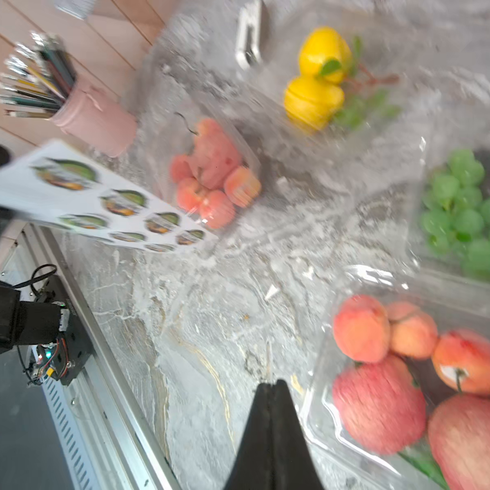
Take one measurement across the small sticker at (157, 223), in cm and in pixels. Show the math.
Actual size ≈ 2.9 cm
Endpoints: (145, 223), (178, 223)
Apparent size = 178 - 145 = 33 px
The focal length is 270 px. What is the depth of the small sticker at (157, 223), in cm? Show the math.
Distance from the camera = focal length · actual size / apparent size = 270 · 2.9 / 33 = 23.7 cm
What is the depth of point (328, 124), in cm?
34.7
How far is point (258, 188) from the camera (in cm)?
34.5
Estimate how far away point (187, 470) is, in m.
0.308
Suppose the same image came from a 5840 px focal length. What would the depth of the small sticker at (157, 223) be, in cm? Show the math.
Distance from the camera = focal length · actual size / apparent size = 5840 · 2.9 / 33 = 513.2 cm
